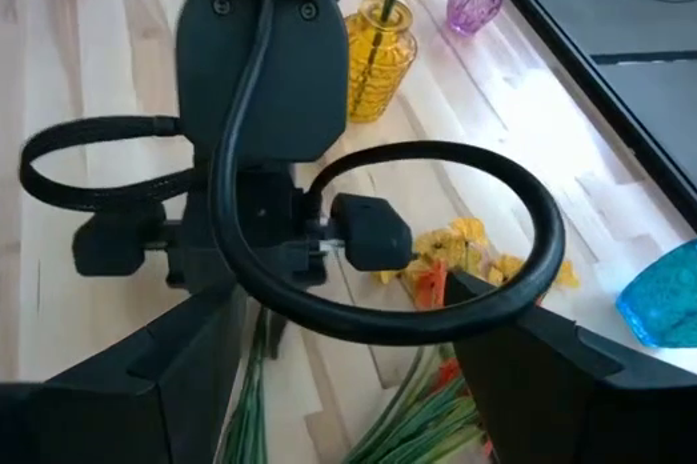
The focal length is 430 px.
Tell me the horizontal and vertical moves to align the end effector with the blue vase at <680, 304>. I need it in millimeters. Just 247 millimeters to the right and 107 millimeters down.
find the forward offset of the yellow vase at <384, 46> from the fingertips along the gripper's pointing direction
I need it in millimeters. About 285 millimeters, forward only.
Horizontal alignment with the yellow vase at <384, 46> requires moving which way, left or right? Right, that's it.
